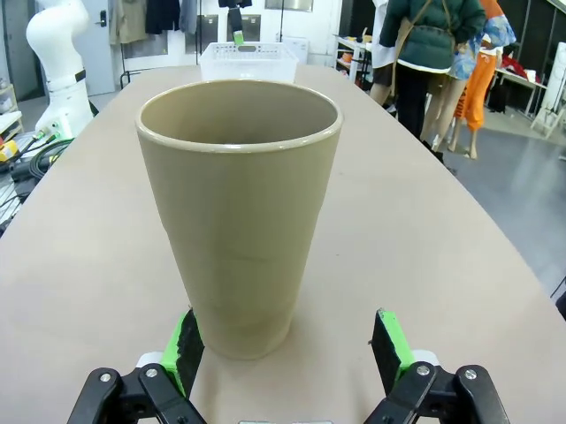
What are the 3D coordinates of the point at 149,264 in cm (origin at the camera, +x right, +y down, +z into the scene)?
(-11.9, 3.5, 26.5)

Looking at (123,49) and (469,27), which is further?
(123,49)

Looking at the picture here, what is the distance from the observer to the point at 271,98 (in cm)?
16.1

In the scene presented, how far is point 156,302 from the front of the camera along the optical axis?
9.30 inches

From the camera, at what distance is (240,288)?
0.14 metres

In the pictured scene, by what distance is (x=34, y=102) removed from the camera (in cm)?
323.7

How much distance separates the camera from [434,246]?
0.31 meters

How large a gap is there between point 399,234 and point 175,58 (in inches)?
156.69

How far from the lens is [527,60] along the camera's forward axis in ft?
11.96

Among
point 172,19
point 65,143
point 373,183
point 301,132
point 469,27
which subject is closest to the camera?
point 301,132

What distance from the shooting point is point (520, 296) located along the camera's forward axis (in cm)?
25.8

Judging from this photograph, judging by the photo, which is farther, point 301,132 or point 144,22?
point 144,22

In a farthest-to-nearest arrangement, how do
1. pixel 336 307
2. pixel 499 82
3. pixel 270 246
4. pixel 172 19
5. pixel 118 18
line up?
pixel 499 82, pixel 172 19, pixel 118 18, pixel 336 307, pixel 270 246

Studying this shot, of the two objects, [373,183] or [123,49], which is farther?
[123,49]

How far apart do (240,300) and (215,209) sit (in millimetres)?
59

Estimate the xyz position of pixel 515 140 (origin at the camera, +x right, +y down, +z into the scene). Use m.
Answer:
(2.830, -1.039, 3.123)

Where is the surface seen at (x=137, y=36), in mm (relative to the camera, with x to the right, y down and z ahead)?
(-1691, -2164, 2971)

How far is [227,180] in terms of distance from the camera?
0.10 metres

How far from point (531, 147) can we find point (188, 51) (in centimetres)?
441.1

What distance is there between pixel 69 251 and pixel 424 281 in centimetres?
34.0

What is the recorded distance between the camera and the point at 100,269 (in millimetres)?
254

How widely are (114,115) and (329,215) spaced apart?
0.47 m
